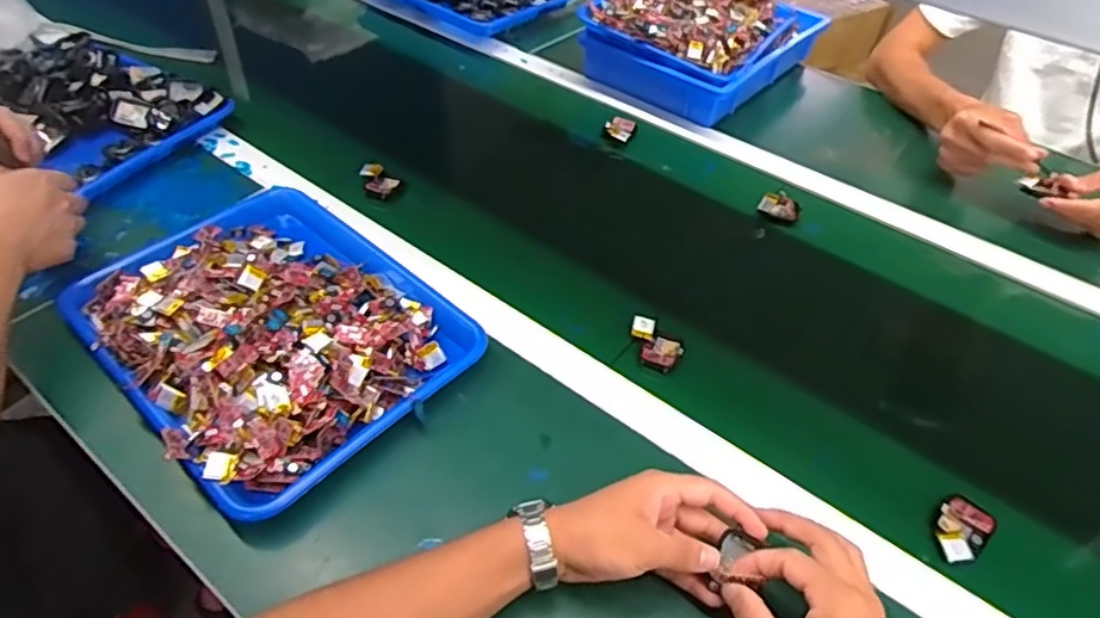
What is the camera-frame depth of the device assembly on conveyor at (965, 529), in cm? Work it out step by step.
Edge pixels: (980, 508), (947, 562)
True size across the view ≈ 4.9 cm
Size in the image = sqrt((980 - 947)^2 + (562 - 508)^2) = 63 px
Focal length ≈ 670 px
Distance = focal length * true size / size in the image = 670 * 4.9 / 63 = 52.1 cm
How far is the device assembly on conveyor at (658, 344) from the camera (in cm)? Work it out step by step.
Edge pixels: (632, 319), (679, 360)
True size across the view ≈ 5.9 cm
Size in the image = sqrt((679 - 632)^2 + (360 - 319)^2) = 62 px
Distance = focal length * true size / size in the image = 670 * 5.9 / 62 = 63.8 cm
